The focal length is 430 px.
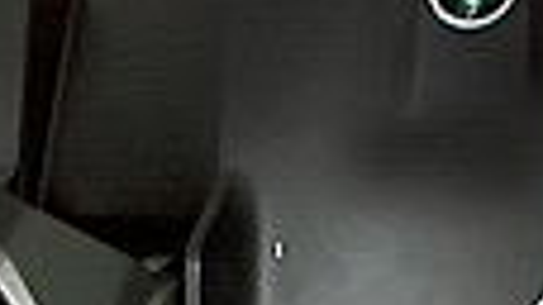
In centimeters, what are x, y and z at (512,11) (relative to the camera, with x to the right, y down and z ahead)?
(15.2, -8.9, 26.7)

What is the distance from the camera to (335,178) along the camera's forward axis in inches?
11.70

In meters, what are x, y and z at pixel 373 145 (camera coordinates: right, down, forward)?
(0.070, -0.005, 0.292)

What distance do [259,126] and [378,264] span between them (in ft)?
0.420

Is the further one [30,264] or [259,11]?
[259,11]

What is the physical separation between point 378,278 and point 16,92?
0.344m

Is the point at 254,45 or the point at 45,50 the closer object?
the point at 254,45

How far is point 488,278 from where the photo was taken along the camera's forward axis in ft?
0.876

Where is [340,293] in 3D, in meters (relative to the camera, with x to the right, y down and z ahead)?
(0.048, 0.097, 0.291)

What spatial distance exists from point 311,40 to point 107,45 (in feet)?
0.702

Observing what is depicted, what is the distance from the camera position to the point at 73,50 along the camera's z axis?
1.405 ft

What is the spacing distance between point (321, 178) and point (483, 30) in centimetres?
14.3

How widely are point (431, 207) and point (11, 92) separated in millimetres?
365

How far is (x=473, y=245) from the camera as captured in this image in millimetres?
271

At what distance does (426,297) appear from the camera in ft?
0.908

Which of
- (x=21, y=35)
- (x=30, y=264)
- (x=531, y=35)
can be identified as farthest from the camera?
(x=21, y=35)

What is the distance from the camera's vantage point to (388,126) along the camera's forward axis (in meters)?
0.290

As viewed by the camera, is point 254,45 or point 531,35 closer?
point 531,35

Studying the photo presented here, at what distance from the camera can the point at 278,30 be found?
31.4 centimetres

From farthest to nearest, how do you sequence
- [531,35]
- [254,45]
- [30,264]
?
[254,45] → [531,35] → [30,264]

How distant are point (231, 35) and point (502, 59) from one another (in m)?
0.188

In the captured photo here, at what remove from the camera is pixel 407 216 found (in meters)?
0.284

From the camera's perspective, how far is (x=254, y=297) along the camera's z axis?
0.305 metres
